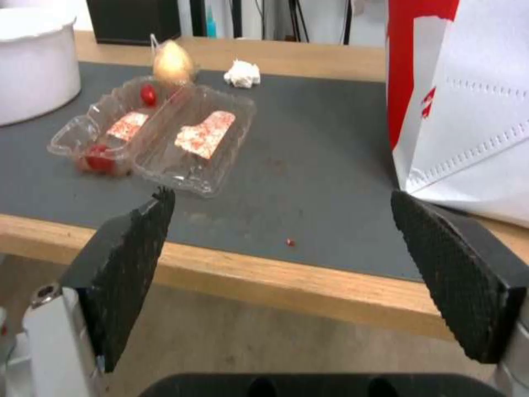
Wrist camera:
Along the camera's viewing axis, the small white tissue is 51.0 centimeters out.
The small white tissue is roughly 6.3 centimeters across.
